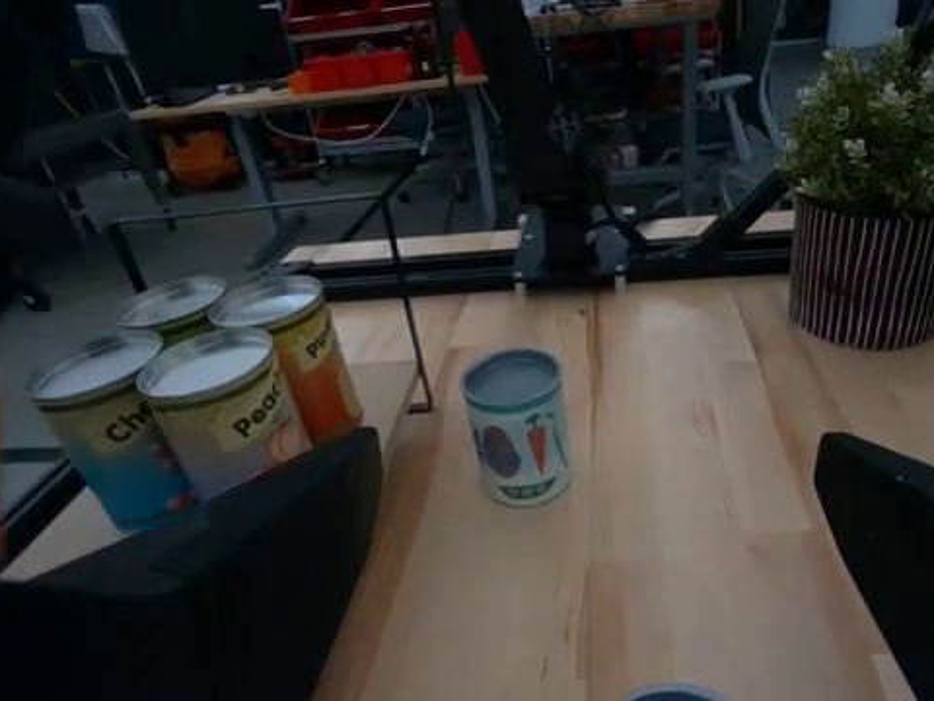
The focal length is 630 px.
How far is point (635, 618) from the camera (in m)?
0.342
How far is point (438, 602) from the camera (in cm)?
36.1
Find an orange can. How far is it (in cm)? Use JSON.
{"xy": [277, 304], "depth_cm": 37.7}
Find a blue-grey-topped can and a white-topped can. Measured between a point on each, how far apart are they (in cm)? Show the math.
Blue-grey-topped can: pixel (510, 380), depth ≈ 40.6 cm
White-topped can: pixel (213, 386), depth ≈ 30.7 cm
Offset in the image plane ≈ 13.9 cm
Depth offset = 40.6 - 30.7 = 9.9 cm
Distance = √(offset in the image plane² + depth offset²) = √(13.9² + 9.9²) = 17.1 cm
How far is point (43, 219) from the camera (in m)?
0.185
